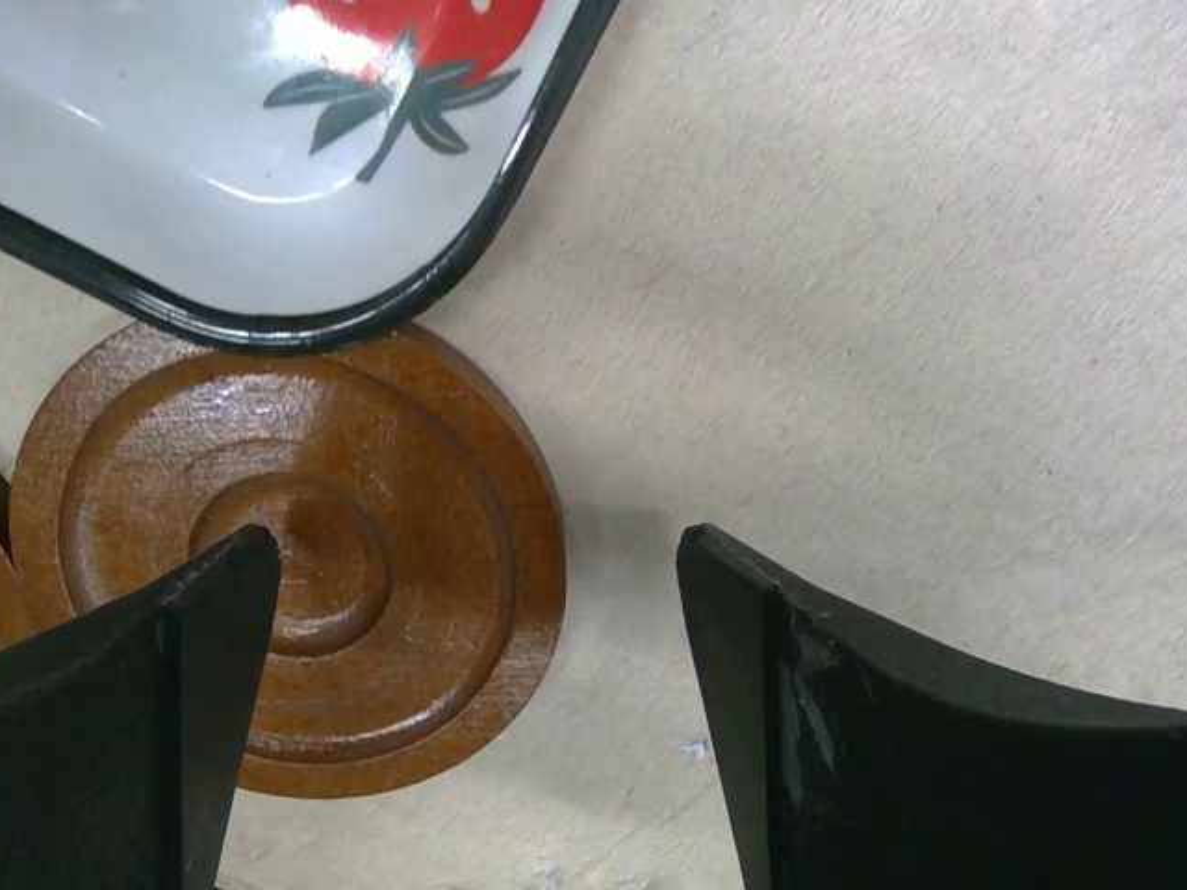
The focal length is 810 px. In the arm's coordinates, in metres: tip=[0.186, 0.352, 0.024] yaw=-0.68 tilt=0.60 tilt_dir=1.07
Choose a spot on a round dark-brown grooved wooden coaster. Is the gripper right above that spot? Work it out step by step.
Round dark-brown grooved wooden coaster: pixel (358, 449)
Going straight down, the gripper lands at: (480, 530)
Offset right in the image ~ -0.022 m
Offset up in the image ~ 0.016 m
Image right, in the arm's axes = (cos(yaw), sin(yaw)) = (cos(-0.68), sin(-0.68)) = (0.778, -0.629)
Image up, in the arm's axes = (-sin(yaw), cos(yaw)) = (0.629, 0.778)
Move = offset right * image right + offset up * image up = -0.022 * (0.778, -0.629) + 0.016 * (0.629, 0.778) = (-0.007, 0.026) m
Goal = tip + move = (0.186, 0.352) + (-0.007, 0.026) = (0.179, 0.378) m
Length of the move = sqrt((-0.007)**2 + 0.026**2) = 0.027 m
Lined up (within 0.02 m)? 0.027 >= 0.02, so no
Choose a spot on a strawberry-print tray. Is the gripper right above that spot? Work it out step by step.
Strawberry-print tray: pixel (249, 162)
Going straight down, the gripper lands at: (480, 530)
Offset right in the image ~ -0.038 m
Offset up in the image ~ 0.067 m
Image right, in the arm's axes = (cos(yaw), sin(yaw)) = (cos(-0.68), sin(-0.68)) = (0.778, -0.629)
Image up, in the arm's axes = (-sin(yaw), cos(yaw)) = (0.629, 0.778)
Move = offset right * image right + offset up * image up = -0.038 * (0.778, -0.629) + 0.067 * (0.629, 0.778) = (0.013, 0.076) m
Goal = tip + move = (0.186, 0.352) + (0.013, 0.076) = (0.199, 0.428) m
Length of the move = sqrt(0.013**2 + 0.076**2) = 0.077 m
Lined up (within 0.02 m)? 0.077 >= 0.02, so no
